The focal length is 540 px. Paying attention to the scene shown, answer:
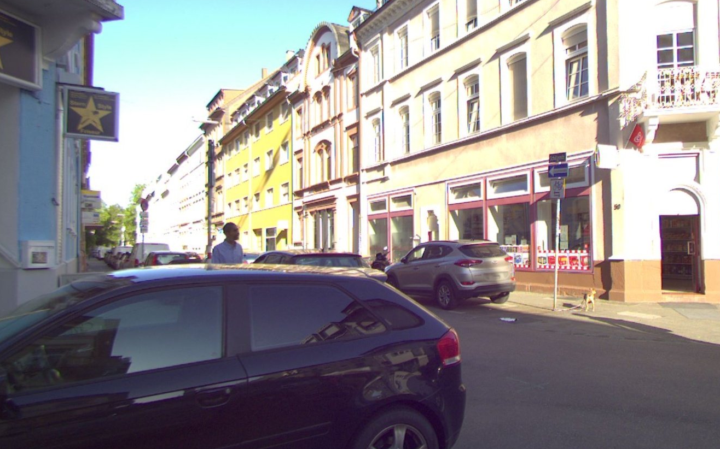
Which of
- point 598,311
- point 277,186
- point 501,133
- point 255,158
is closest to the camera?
point 598,311

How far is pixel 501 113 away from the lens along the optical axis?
17250mm

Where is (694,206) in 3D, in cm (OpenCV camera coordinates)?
(814, -42, 1262)

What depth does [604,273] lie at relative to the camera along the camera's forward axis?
13.5m

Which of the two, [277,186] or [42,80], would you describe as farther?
[277,186]

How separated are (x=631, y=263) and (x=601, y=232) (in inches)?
44.7

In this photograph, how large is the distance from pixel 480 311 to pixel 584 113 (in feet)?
20.4

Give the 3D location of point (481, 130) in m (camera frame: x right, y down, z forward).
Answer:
(4.10, -3.05, 18.04)

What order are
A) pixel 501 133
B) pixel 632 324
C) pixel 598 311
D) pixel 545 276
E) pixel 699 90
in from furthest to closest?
pixel 501 133
pixel 545 276
pixel 699 90
pixel 598 311
pixel 632 324

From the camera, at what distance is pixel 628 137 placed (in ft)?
42.4

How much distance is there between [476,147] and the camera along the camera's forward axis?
18.4 metres

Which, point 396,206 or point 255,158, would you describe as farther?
point 255,158

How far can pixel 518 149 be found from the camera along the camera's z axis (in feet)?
54.0

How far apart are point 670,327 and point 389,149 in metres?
16.1

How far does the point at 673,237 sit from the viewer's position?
18341 millimetres

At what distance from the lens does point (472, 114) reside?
63.7 feet

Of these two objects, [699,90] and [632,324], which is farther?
[699,90]

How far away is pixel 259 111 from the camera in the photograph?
42.4 meters

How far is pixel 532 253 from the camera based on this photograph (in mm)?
15998

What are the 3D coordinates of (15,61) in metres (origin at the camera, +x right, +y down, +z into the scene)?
(-4.02, -1.84, 6.72)

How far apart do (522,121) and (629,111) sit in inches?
151

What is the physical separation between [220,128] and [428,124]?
39.2m

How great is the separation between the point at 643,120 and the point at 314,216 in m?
21.8
